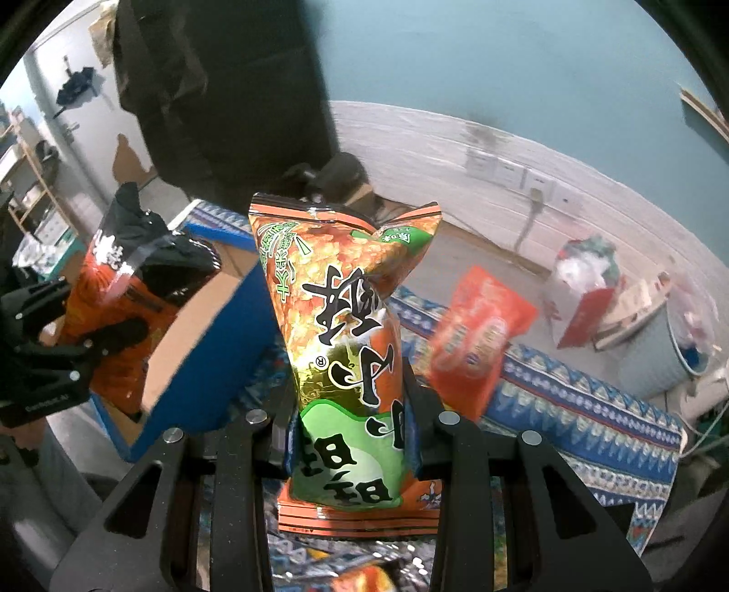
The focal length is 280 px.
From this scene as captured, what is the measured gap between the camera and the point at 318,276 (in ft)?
0.305

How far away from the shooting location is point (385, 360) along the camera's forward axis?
0.290ft

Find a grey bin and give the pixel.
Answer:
[656, 350]

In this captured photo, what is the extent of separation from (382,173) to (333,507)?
99.9 cm

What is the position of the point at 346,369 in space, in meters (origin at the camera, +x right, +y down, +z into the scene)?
(-0.002, 0.023, 0.084)

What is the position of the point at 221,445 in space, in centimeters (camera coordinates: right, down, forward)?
(-3.6, 4.1, 6.2)

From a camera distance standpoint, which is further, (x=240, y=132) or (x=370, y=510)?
(x=240, y=132)

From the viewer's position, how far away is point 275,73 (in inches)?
23.97

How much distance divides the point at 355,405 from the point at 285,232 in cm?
6.8

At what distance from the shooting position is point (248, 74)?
1.820 ft

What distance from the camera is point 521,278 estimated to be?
2.537 ft

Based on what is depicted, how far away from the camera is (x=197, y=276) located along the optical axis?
0.547 ft

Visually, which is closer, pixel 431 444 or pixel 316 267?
pixel 431 444

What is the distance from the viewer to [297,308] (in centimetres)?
9.2

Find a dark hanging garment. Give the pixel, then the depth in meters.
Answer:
(227, 91), 0.547 meters

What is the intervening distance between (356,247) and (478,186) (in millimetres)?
779

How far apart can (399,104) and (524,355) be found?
0.739m

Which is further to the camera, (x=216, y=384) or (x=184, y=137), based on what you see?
(x=184, y=137)

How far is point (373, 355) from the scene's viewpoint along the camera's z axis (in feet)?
0.284

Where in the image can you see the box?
(200, 328)
